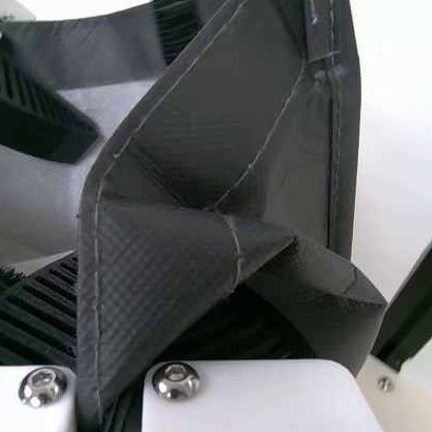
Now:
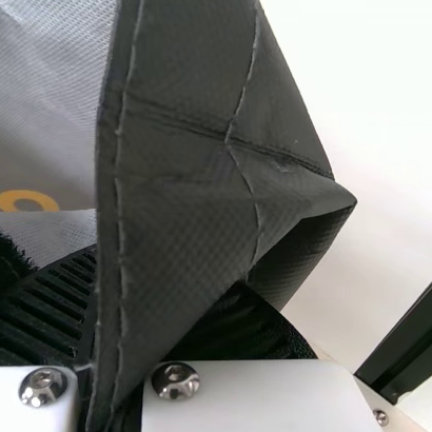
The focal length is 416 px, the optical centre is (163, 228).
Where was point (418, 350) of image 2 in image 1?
[415, 319]
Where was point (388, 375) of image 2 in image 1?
[390, 345]
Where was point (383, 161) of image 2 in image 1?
[371, 152]
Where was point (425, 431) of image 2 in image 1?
[427, 394]
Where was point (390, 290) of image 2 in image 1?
[386, 266]
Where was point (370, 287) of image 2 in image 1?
[368, 264]
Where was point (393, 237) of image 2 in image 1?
[385, 218]
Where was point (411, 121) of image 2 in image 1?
[392, 117]
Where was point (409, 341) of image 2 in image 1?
[406, 312]
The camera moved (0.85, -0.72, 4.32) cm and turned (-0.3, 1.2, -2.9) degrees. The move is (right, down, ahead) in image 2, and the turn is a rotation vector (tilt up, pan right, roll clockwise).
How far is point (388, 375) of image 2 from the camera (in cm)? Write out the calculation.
Same point in image 1: (390, 345)
Lens distortion: small
With the camera's turn undone = (390, 345) rotated by (0.3, -1.2, 2.9) degrees = (372, 352)
Disparity in y = 352 - 375 = -23 px
Pixels from centre = 352 - 228 = 124 px
Depth = (focal length · move down - pixels from centre · move ahead) / disparity = (416 · (-0.72) - 124 · 4.32) / (-23) = (-299.52 - 535.68) / (-23) = -835.2 / (-23) = 36.3 cm
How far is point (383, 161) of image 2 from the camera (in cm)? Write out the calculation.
Same point in image 1: (371, 152)
Lens distortion: small
With the camera's turn undone = (371, 152) rotated by (0.3, -1.2, 2.9) degrees = (364, 161)
Disparity in x = 364 - 383 = -19 px
Pixels from centre = 364 - 163 = 201 px
Depth = (focal length · move right - pixels from centre · move ahead) / disparity = (416 · 0.85 - 201 · 4.32) / (-19) = (353.6 - 868.32) / (-19) = -514.72 / (-19) = 27.1 cm
